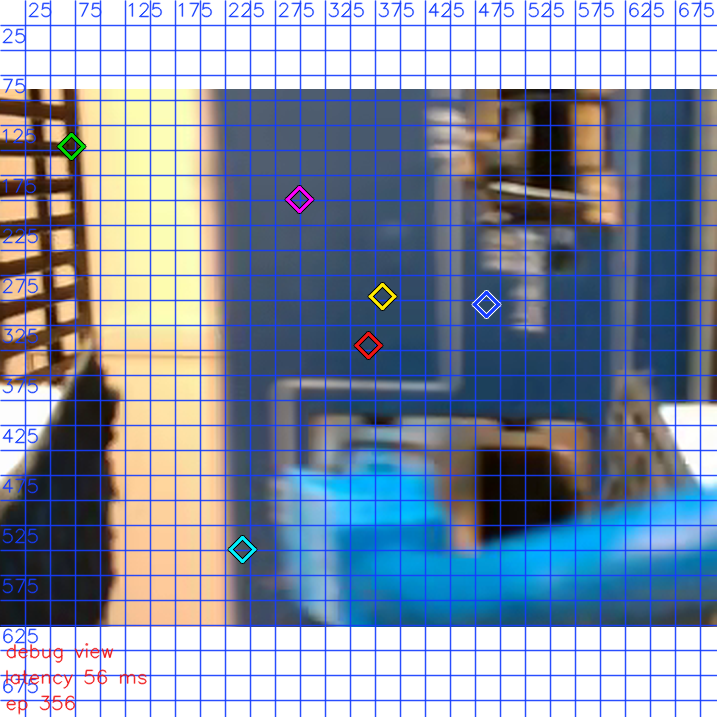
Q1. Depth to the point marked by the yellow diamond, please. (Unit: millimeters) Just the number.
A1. 114

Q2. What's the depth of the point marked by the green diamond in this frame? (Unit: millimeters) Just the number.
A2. 552

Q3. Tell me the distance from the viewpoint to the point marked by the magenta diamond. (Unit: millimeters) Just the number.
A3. 113

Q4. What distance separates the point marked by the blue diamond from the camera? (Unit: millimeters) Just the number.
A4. 113

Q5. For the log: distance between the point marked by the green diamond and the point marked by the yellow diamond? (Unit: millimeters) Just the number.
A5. 465

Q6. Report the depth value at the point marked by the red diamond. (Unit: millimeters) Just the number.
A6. 116

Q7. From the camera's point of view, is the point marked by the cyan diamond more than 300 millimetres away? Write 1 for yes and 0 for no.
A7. 0

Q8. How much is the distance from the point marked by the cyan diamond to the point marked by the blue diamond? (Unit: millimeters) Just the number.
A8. 36

